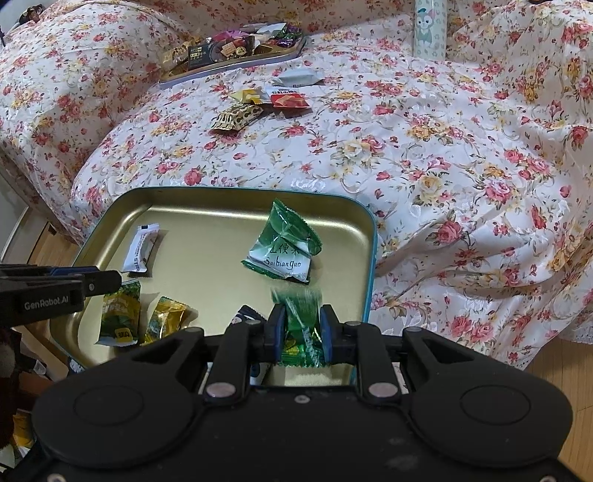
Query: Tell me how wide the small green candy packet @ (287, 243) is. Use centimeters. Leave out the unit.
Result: 4.8
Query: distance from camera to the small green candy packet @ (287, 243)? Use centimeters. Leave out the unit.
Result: 22.2
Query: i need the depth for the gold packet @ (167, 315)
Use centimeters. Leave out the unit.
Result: 20.7
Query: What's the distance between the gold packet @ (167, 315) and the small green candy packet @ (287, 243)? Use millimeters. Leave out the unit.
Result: 119
